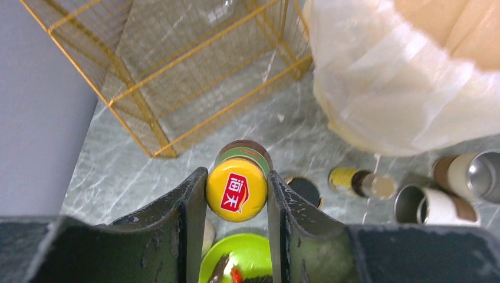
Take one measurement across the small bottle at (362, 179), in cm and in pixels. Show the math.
Real size ≈ 3.3 cm
Edges: (360, 196), (364, 170)
Size in the image = √((364 - 360)² + (196 - 170)²) = 26 px
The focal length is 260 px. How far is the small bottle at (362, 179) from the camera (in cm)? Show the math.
Depth = focal length × real size / size in the image = 260 × 3.3 / 26 = 33.0 cm
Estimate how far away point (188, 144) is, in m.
0.44
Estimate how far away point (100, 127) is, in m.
0.45
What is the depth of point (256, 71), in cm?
45.4
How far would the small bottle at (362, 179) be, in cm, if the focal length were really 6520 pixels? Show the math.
Depth = focal length × real size / size in the image = 6520 × 3.3 / 26 = 827.5 cm
